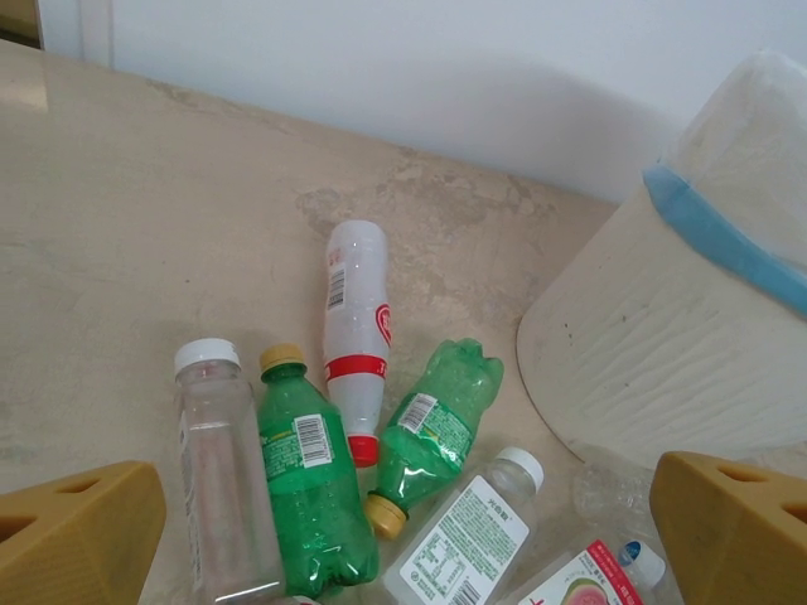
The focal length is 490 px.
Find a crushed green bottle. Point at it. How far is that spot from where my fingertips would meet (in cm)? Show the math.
Where the fingertips would meet: at (402, 478), depth ≈ 9.4 cm
Crushed green bottle: at (426, 440), depth ≈ 34.1 cm
Forward = object depth − fingertip depth = 34.1 − 9.4 = 24.7 cm
Right of the fingertips ≈ 1.9 cm
Down from the fingertips ≈ 6.4 cm
Straight-line distance = √(forward² + right² + down²) = √(24.7² + 1.9² + 6.4²) = 25.6 cm
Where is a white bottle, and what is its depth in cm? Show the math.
Location: (357, 309)
Opposite edges: (324, 344), (390, 344)
Size in the image = 390 − 324 = 66 px
Real size ≈ 5.1 cm
Distance = focal length × real size ÷ size in the image = 490 × 5.1 ÷ 66 = 37.9 cm
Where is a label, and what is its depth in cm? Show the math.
Location: (455, 567)
Opposite edges: (435, 526), (500, 579)
Size in the image = √((500 − 435)² + (579 − 526)²) = 84 px
Real size ≈ 5.3 cm
Distance = focal length × real size ÷ size in the image = 490 × 5.3 ÷ 84 = 30.9 cm
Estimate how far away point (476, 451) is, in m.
0.41
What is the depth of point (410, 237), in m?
0.54
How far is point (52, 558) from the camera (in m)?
0.07
